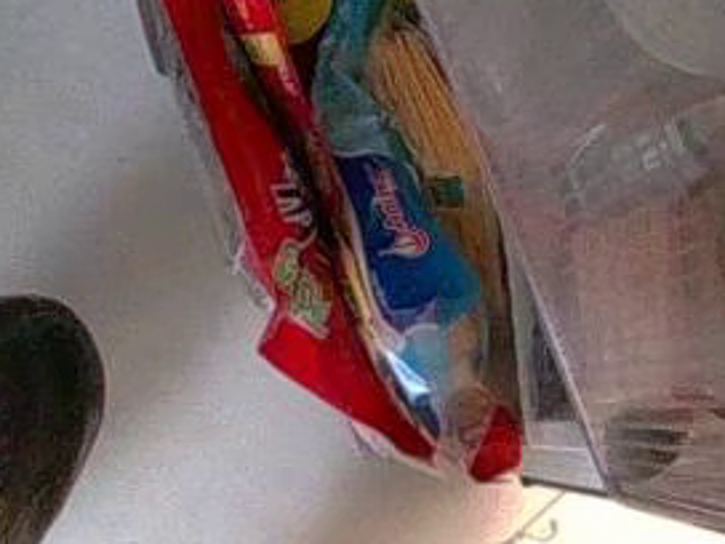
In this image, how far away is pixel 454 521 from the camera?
2.263 ft

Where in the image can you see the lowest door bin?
(619,140)

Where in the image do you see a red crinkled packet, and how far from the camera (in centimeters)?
(273, 190), 39.0 centimeters

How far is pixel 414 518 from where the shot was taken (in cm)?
68.5

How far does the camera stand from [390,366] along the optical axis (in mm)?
418

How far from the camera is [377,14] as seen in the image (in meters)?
0.428

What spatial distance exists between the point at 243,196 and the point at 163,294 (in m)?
0.299

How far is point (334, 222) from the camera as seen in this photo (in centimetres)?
40.9

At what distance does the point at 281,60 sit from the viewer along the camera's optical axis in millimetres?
393

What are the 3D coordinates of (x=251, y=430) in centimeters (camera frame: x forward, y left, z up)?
(67.5, 6.9, -9.9)

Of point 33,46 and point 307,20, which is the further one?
point 33,46

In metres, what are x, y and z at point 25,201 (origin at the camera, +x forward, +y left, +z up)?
(0.666, 0.209, 0.044)

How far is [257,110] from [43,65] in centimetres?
32.8

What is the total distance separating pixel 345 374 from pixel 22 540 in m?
0.330

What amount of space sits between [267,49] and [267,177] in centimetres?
4.6

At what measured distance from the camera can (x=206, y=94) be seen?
394 millimetres

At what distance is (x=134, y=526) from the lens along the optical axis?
0.660 m
